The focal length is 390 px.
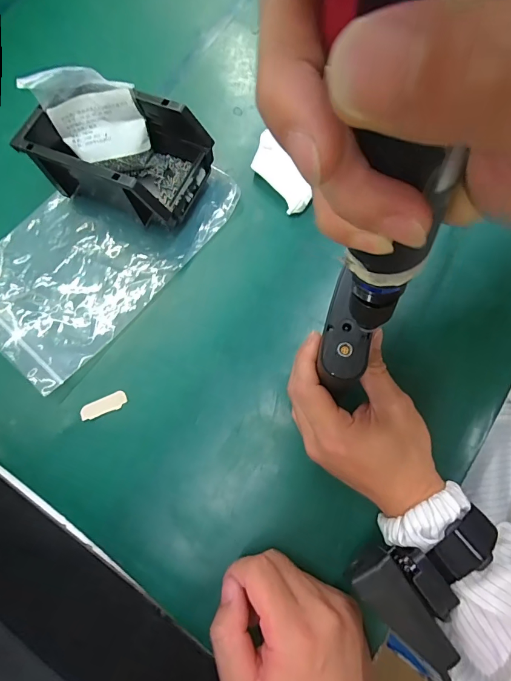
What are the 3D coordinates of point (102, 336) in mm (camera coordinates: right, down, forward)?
(-145, -4, 364)

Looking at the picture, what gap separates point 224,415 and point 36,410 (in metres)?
0.17

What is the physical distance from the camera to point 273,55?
88mm

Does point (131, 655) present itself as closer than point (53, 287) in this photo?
Yes

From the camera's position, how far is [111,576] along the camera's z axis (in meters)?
0.30

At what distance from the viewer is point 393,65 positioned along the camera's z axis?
6.8 centimetres

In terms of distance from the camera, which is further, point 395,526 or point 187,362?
point 187,362

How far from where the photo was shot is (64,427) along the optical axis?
0.34 metres

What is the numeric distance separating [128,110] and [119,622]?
42.4 centimetres

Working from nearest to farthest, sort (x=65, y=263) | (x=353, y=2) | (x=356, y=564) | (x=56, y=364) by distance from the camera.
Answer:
(x=353, y=2), (x=356, y=564), (x=56, y=364), (x=65, y=263)

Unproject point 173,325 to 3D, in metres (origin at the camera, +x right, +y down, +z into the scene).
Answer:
(-0.077, -0.014, 0.365)

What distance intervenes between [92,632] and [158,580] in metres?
0.08

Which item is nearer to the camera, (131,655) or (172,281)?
(131,655)

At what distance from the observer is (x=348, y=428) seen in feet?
0.82

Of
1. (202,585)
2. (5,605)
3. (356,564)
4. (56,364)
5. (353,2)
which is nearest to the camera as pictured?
(353,2)

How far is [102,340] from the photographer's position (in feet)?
1.19

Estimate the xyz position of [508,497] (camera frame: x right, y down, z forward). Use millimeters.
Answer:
(204, 127, 312)

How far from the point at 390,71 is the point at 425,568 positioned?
258 millimetres

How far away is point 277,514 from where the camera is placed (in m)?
0.31

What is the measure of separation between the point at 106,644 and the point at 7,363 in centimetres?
24.8

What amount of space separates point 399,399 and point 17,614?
25.8 cm

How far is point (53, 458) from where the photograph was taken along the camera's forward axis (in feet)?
1.08

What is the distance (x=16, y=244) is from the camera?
40.5cm
